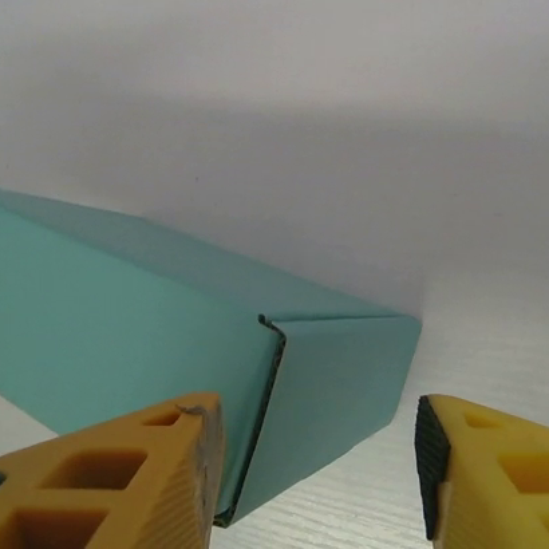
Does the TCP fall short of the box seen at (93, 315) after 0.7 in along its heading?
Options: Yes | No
Yes
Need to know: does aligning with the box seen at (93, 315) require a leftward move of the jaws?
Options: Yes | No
Yes
